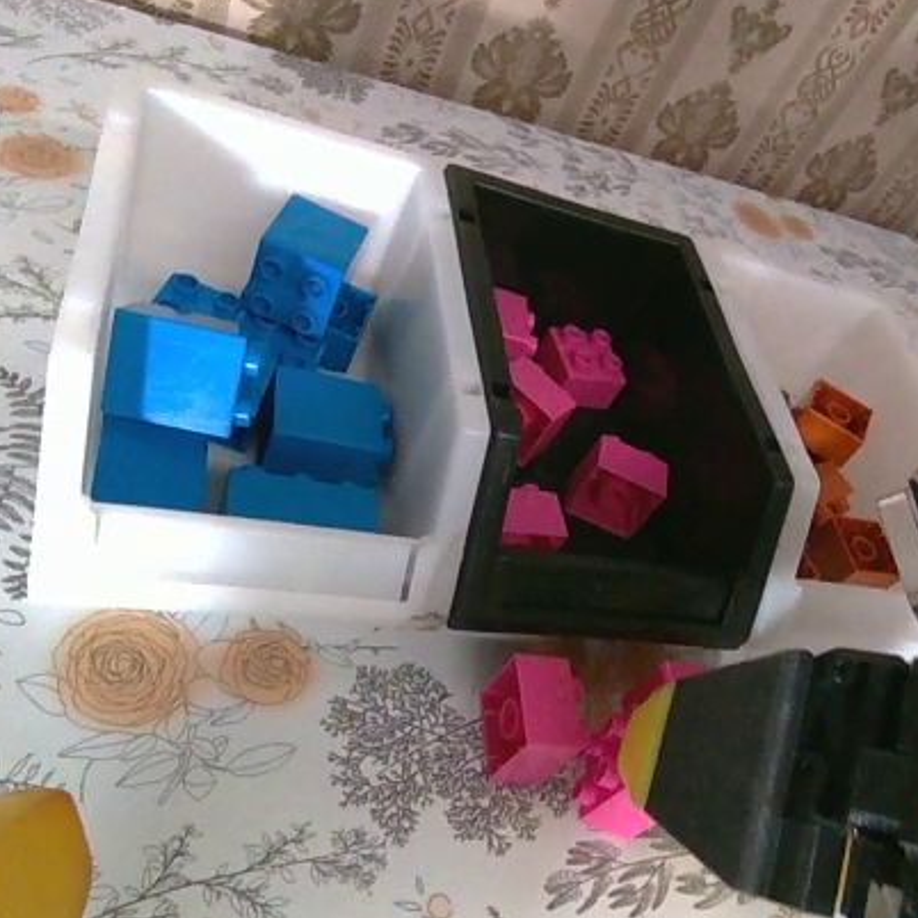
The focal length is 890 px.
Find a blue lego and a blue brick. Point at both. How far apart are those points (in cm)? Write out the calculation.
Blue lego: pixel (323, 430), depth: about 30.2 cm
Blue brick: pixel (256, 494), depth: about 27.6 cm
Difference in the image plane: about 2.7 cm
Depth difference = 30.2 - 27.6 = 2.6 cm
Total distance = sqrt(difference in the image plane^2 + depth difference^2) = sqrt(2.7^2 + 2.6^2) = 3.7 cm
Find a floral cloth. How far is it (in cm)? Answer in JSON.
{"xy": [316, 875], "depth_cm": 25.0}
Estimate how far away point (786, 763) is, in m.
0.213
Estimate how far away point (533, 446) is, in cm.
37.1
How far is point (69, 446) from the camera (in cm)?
22.7
